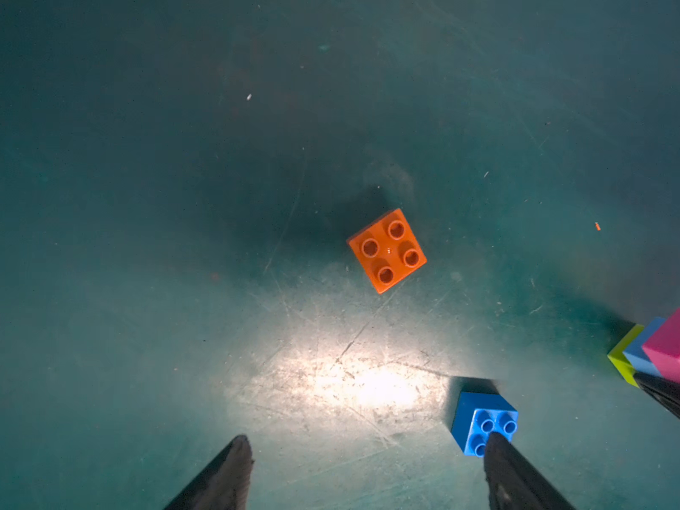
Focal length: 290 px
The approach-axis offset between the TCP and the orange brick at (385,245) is 7.7 cm.
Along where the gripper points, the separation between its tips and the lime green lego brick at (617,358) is 9.1 cm.
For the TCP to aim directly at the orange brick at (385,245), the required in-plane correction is 0.9 cm to the right and 3.0 cm up.
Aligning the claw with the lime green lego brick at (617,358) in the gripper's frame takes 17.7 cm to the right and 5.6 cm down.
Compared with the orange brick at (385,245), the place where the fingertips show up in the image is lower.
